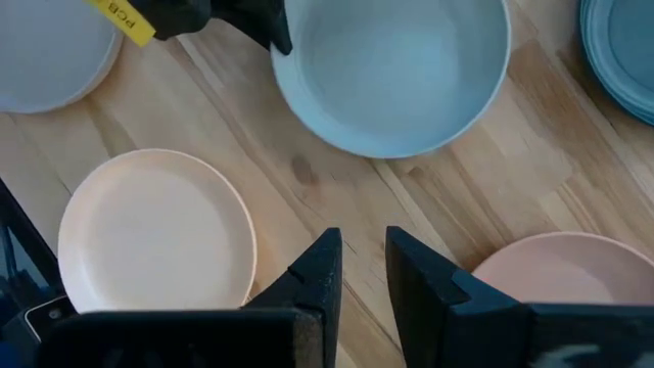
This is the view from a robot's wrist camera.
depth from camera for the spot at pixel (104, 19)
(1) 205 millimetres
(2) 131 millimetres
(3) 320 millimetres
(3)
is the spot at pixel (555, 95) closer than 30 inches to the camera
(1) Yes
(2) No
(1)
